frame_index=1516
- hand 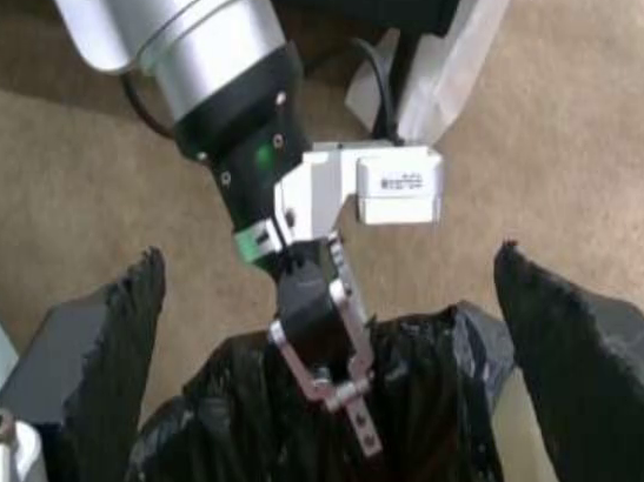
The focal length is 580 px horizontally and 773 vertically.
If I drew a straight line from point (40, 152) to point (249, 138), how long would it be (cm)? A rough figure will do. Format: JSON {"result_cm": 57}
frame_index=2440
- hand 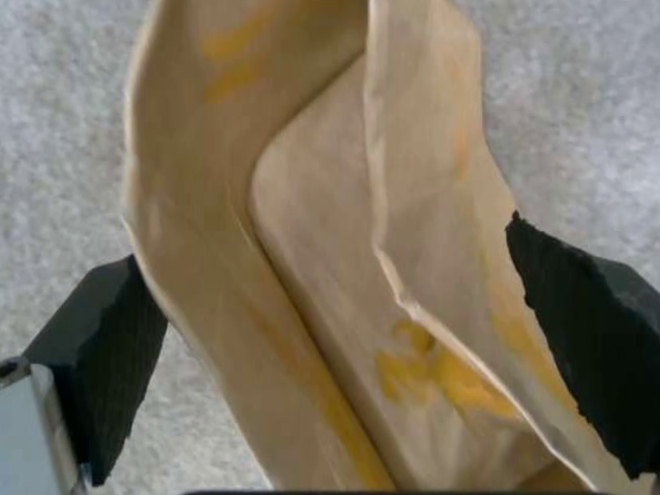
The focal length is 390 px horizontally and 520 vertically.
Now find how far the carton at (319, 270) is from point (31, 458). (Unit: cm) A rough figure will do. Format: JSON {"result_cm": 10}
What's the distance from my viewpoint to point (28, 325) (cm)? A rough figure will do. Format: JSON {"result_cm": 16}
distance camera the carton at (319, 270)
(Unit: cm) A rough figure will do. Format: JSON {"result_cm": 15}
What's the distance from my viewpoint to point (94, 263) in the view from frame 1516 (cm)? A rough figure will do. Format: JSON {"result_cm": 66}
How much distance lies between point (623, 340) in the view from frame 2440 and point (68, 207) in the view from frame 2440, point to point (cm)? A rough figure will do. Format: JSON {"result_cm": 18}
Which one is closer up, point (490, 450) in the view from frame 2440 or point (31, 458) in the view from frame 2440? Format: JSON {"result": "point (31, 458) in the view from frame 2440"}
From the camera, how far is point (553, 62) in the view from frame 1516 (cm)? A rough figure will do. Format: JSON {"result_cm": 103}
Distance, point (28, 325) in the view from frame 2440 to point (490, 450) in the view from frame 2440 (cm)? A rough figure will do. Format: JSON {"result_cm": 19}
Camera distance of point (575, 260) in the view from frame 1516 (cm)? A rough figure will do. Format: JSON {"result_cm": 82}
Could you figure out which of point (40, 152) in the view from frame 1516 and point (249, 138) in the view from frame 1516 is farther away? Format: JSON {"result": "point (40, 152) in the view from frame 1516"}
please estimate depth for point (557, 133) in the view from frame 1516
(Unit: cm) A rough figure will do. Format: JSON {"result_cm": 94}
